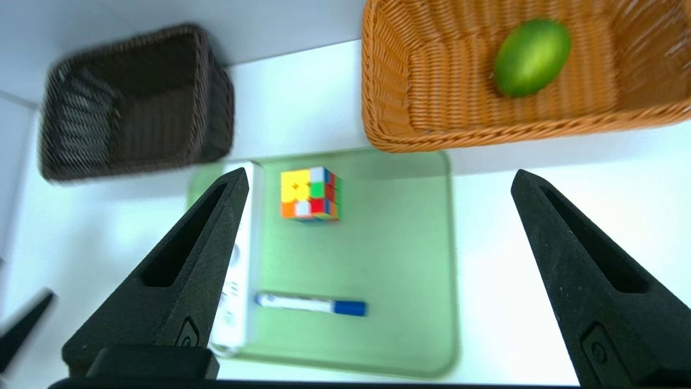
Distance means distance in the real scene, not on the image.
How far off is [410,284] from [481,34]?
1.027 ft

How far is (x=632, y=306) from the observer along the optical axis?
0.224ft

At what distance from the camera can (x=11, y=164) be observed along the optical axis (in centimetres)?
67.1

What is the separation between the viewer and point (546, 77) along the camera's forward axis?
0.35 metres

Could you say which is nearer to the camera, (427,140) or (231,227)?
(231,227)

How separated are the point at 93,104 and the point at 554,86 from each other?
26.63 inches

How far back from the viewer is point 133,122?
58.9 centimetres

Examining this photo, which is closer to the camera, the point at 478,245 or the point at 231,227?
the point at 231,227

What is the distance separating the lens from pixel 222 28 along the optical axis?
475 millimetres

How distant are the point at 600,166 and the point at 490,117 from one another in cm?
12.5

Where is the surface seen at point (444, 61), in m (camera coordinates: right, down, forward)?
(0.119, -0.167, 0.433)

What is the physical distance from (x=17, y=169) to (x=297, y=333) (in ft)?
2.20

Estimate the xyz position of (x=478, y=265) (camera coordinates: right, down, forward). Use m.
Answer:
(0.145, 0.076, 0.390)

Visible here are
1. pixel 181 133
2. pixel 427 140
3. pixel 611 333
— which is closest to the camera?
pixel 611 333

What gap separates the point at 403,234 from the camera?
422 millimetres

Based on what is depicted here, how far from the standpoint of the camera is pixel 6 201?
0.66 m

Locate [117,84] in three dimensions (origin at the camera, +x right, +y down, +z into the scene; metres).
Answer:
(-0.380, -0.185, 0.572)

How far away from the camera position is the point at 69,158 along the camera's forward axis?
0.54 meters

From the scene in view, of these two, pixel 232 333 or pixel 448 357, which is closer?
pixel 448 357

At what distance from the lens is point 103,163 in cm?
57.3

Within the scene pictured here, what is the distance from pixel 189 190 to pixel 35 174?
1.261 ft

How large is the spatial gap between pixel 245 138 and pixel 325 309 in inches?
10.90

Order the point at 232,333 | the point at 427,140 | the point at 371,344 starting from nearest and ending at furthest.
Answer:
the point at 427,140 → the point at 371,344 → the point at 232,333
